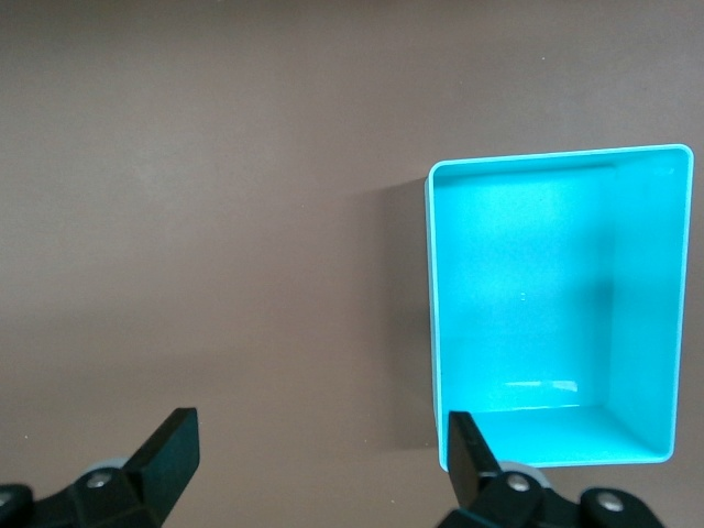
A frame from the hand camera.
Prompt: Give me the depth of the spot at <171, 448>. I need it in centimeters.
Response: About 12.8 cm from the camera.

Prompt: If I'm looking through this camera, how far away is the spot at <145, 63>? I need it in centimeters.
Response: Estimated at 47.9 cm.

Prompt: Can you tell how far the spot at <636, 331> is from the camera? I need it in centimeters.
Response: The depth is 47.0 cm.

